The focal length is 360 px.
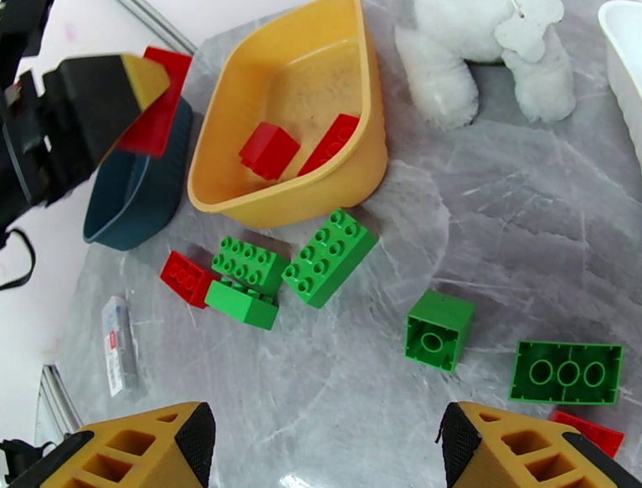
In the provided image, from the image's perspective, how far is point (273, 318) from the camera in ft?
0.854

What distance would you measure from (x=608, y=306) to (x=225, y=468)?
295 mm

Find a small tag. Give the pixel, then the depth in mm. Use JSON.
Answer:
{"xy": [115, 367], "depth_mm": 320}

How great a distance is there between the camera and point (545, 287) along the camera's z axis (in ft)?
0.570

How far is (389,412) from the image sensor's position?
194mm

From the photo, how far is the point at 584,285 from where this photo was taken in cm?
16.0

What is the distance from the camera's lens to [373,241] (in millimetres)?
240

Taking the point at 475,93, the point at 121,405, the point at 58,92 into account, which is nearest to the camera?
the point at 58,92

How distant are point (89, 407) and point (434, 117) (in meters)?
0.527

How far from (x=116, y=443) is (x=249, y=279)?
0.651 feet

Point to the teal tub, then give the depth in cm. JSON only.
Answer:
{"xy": [136, 200], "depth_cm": 33.2}

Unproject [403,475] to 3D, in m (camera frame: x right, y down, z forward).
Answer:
(0.049, 0.138, 0.173)

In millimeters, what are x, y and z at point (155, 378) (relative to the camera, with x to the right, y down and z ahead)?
(-168, 136, 309)

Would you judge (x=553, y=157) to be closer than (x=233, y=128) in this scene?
Yes

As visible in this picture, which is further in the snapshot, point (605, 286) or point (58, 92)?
point (605, 286)

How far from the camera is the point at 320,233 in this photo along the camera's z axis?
9.60 inches

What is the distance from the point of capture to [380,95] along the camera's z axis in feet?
0.875

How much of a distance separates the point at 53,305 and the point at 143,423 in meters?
0.663

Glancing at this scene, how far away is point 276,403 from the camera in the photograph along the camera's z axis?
0.768 feet
